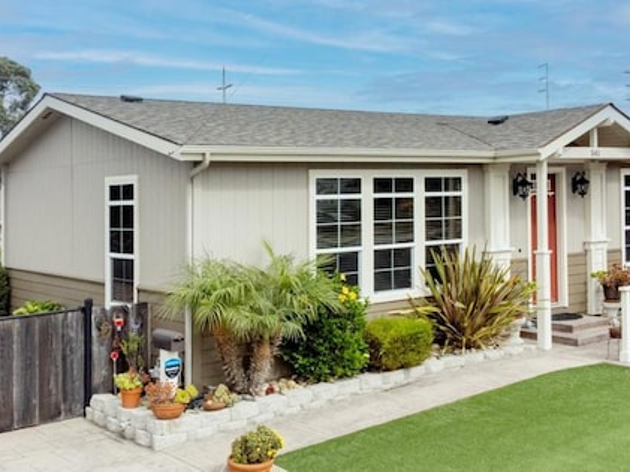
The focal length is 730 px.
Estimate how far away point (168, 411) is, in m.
7.078
